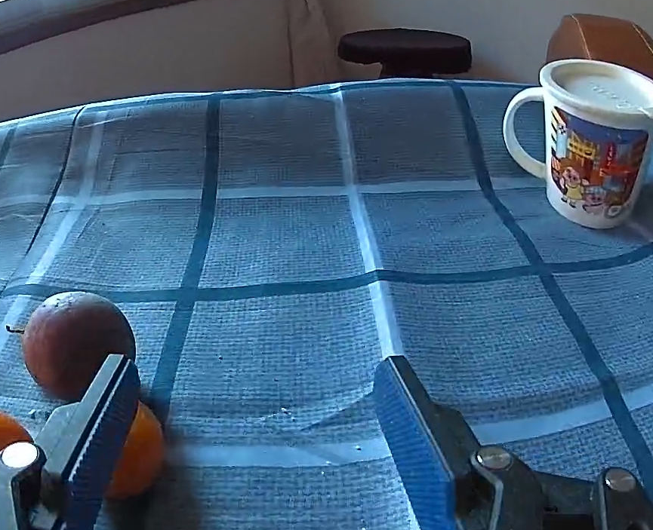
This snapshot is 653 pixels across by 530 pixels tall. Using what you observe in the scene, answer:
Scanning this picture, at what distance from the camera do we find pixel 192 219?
30.9 centimetres

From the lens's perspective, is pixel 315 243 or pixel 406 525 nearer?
pixel 406 525

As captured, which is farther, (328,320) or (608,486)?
(328,320)

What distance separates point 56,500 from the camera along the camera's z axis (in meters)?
0.061

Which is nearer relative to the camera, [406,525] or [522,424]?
[406,525]

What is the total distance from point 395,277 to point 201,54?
1746mm

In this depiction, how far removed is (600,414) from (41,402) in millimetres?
255

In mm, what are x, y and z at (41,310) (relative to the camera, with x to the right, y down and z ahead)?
(-116, 20, 164)

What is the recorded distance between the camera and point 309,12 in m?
2.070

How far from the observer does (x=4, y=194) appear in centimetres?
32.3

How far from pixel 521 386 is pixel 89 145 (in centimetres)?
36.2

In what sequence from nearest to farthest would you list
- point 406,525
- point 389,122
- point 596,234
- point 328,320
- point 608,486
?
point 608,486, point 406,525, point 328,320, point 596,234, point 389,122

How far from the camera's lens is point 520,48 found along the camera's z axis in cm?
197.3

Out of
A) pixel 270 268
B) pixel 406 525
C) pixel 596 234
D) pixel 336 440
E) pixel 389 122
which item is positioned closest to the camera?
pixel 406 525

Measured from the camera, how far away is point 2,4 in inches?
36.38

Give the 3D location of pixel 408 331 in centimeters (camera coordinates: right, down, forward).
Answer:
(3.9, 3.1, 21.6)

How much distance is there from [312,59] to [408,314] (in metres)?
2.256

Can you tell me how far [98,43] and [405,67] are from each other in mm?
1223

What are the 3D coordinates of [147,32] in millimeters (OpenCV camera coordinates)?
(-612, -830, 1404)

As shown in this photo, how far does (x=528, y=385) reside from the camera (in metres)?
0.190

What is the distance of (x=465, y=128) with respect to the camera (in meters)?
0.350

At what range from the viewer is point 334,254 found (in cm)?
27.5

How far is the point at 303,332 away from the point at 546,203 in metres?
0.219
